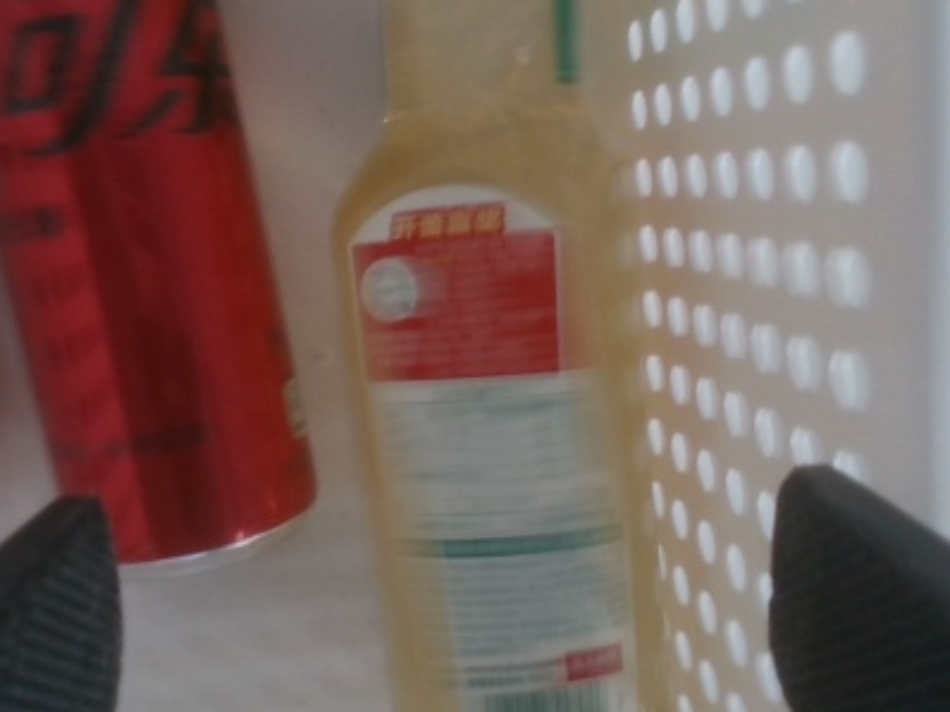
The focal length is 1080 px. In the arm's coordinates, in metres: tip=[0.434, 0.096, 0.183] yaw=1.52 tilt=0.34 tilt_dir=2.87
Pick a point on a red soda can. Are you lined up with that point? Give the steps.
Red soda can: pixel (108, 218)
Going straight down, the gripper lands at: (411, 437)
Error right in the image ≈ -0.058 m
Error up in the image ≈ 0.045 m
Image right, in the arm's axes = (cos(yaw), sin(yaw)) = (cos(1.52), sin(1.52)) = (0.051, 0.999)
Image up, in the arm's axes = (-sin(yaw), cos(yaw)) = (-0.999, 0.051)
Move = error right × image right + error up × image up = -0.058 × (0.051, 0.999) + 0.045 × (-0.999, 0.051) = (-0.048, -0.056) m
Goal = tip + move = (0.434, 0.096) + (-0.048, -0.056) = (0.386, 0.040) m
Distance to move = √((-0.048)² + (-0.056)²) = 0.074 m
Lined up (within 0.02 m)? 0.074 ≥ 0.02, so no
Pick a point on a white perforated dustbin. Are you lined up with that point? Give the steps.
White perforated dustbin: pixel (753, 194)
Going straight down, the gripper lands at: (411, 437)
Error right in the image ≈ 0.064 m
Error up in the image ≈ 0.044 m
Image right, in the arm's axes = (cos(yaw), sin(yaw)) = (cos(1.52), sin(1.52)) = (0.051, 0.999)
Image up, in the arm's axes = (-sin(yaw), cos(yaw)) = (-0.999, 0.051)
Move = error right × image right + error up × image up = 0.064 × (0.051, 0.999) + 0.044 × (-0.999, 0.051) = (-0.041, 0.066) m
Goal = tip + move = (0.434, 0.096) + (-0.041, 0.066) = (0.393, 0.162) m
Distance to move = √((-0.041)² + 0.066²) = 0.078 m
Lined up (within 0.02 m)? 0.078 ≥ 0.02, so no
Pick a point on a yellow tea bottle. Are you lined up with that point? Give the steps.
Yellow tea bottle: pixel (488, 338)
Going straight down, the gripper lands at: (411, 437)
Error right in the image ≈ 0.015 m
Error up in the image ≈ 0.020 m
Image right, in the arm's axes = (cos(yaw), sin(yaw)) = (cos(1.52), sin(1.52)) = (0.051, 0.999)
Image up, in the arm's axes = (-sin(yaw), cos(yaw)) = (-0.999, 0.051)
Move = error right × image right + error up × image up = 0.015 × (0.051, 0.999) + 0.020 × (-0.999, 0.051) = (-0.019, 0.016) m
Goal = tip + move = (0.434, 0.096) + (-0.019, 0.016) = (0.415, 0.112) m
Distance to move = √((-0.019)² + 0.016²) = 0.025 m
Lined up (within 0.02 m)? 0.025 ≥ 0.02, so no
